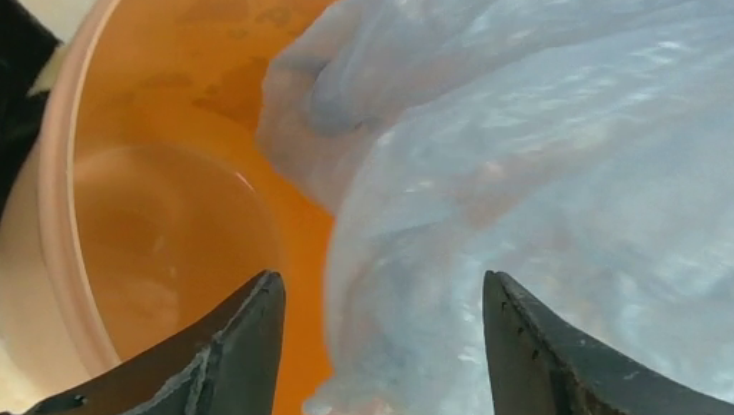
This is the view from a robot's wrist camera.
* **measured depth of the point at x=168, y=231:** 43.1 centimeters
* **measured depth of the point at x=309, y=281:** 46.4 centimeters
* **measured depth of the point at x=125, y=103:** 37.3 centimeters
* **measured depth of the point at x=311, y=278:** 46.4 centimeters
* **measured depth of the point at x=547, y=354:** 9.4 centimeters
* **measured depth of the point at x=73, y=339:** 16.4 centimeters
